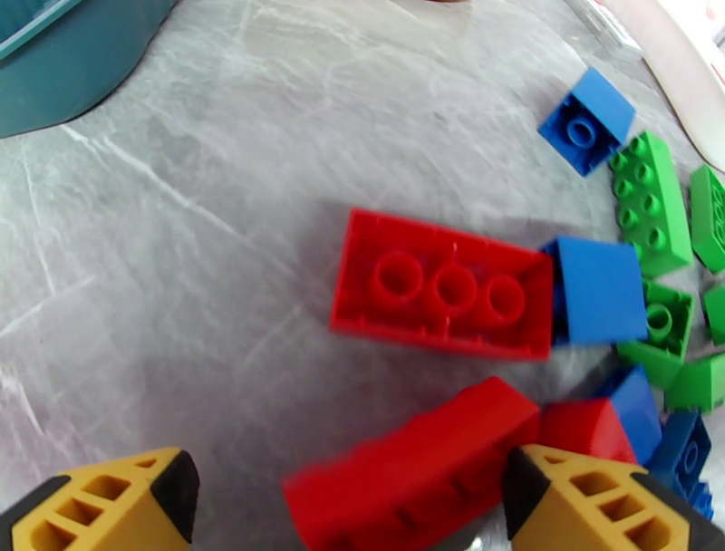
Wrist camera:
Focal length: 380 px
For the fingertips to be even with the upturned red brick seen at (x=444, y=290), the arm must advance 3.3 centimeters.
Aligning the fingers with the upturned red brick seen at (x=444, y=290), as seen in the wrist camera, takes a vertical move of 3.5 centimeters up.
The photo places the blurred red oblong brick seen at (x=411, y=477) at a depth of 7.8 centimeters.
